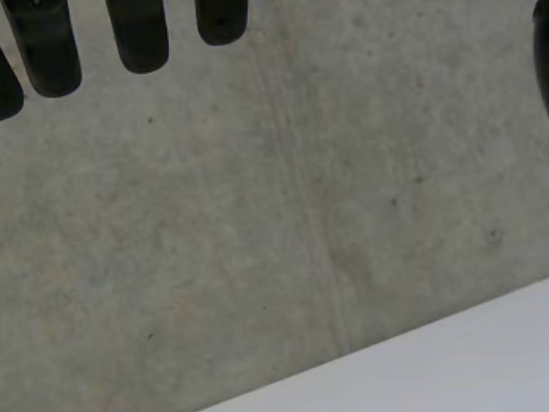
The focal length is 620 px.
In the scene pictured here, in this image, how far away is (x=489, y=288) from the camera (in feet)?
2.479

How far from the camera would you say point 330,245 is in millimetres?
699

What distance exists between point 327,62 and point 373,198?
156 mm

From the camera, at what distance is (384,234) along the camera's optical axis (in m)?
0.715

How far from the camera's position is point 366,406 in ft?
1.968

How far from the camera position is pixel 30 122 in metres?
0.608

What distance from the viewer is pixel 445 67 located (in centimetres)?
71.9

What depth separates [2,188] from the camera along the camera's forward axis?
604mm

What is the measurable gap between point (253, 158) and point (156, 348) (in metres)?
0.229

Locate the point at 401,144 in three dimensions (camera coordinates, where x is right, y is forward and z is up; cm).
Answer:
(14.1, 71.2, 6.7)

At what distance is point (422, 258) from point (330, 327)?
0.443 feet

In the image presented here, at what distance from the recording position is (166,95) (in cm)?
64.2

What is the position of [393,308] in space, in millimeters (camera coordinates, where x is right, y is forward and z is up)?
(139, 726, -121)

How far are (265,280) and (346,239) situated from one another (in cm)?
10.3

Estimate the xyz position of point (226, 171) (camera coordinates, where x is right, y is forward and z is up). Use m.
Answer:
(-0.051, 0.663, 0.036)

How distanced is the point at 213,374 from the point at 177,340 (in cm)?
5.8

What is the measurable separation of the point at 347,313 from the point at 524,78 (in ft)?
1.111

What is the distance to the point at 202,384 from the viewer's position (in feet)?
2.200
